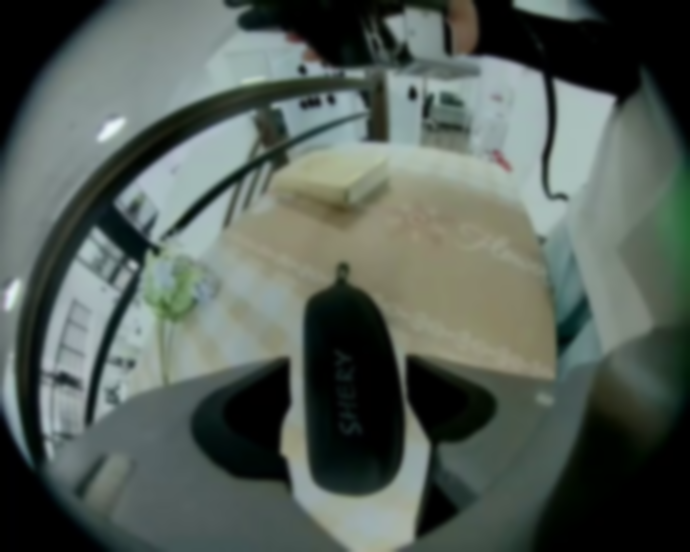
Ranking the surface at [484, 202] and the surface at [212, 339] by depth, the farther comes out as the surface at [484, 202].
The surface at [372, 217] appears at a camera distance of 9.6 in.
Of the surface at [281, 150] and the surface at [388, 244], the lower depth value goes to the surface at [388, 244].
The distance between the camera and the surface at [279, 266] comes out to 8.5 in.
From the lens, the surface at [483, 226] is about 8.1 in away.
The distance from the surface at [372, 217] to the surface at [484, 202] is 9.0 in.
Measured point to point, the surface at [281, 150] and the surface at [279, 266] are 20.2 in apart.
